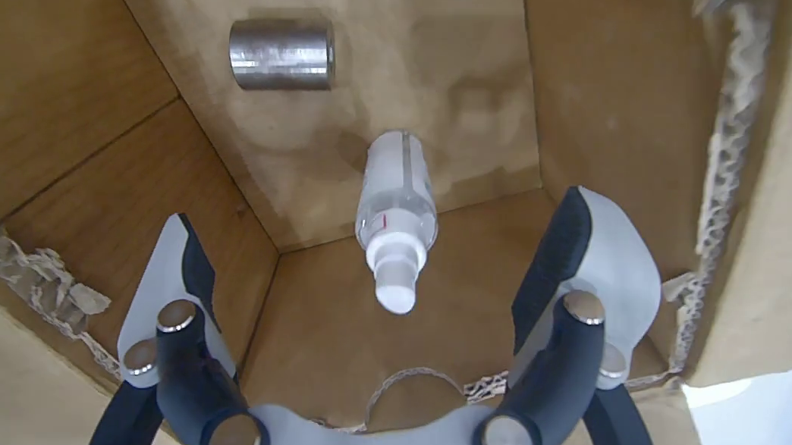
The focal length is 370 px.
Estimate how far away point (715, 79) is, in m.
0.085
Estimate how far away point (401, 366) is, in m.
0.191
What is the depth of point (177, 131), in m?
0.223
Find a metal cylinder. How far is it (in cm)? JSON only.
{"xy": [281, 54], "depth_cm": 19.1}
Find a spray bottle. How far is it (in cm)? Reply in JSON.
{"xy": [397, 190], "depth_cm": 18.0}
